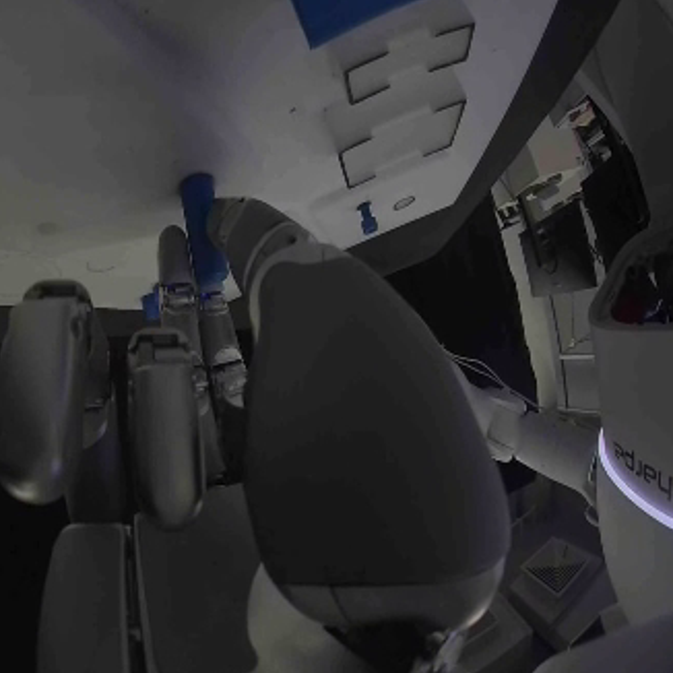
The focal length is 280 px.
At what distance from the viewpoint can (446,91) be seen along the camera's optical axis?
0.107m

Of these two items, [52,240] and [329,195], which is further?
[329,195]

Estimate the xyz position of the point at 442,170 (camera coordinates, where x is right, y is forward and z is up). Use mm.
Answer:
(99, 225, 115)

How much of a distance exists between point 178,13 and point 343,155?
0.089 meters

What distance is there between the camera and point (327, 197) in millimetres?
199

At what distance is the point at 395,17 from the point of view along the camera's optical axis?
8.1 centimetres

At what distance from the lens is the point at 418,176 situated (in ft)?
0.715

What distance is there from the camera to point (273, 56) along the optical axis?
0.268 ft

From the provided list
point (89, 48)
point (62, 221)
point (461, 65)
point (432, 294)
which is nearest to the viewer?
point (89, 48)

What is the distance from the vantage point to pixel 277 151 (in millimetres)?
135

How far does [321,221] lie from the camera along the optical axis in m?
0.235

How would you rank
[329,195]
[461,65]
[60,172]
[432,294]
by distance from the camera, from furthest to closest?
1. [432,294]
2. [329,195]
3. [461,65]
4. [60,172]

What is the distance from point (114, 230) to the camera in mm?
116

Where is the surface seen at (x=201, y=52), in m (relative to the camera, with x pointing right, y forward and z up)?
(-0.041, 0.066, 0.077)

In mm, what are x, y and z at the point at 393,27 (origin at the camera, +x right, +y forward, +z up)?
(27, 82, 93)

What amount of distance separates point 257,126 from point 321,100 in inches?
1.26

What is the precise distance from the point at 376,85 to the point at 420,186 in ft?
0.507

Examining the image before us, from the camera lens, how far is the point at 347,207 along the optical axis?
0.223 meters

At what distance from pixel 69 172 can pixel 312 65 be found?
0.105 metres

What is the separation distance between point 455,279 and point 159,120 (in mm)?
1313

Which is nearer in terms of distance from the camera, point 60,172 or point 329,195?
point 60,172

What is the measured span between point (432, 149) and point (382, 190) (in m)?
0.070
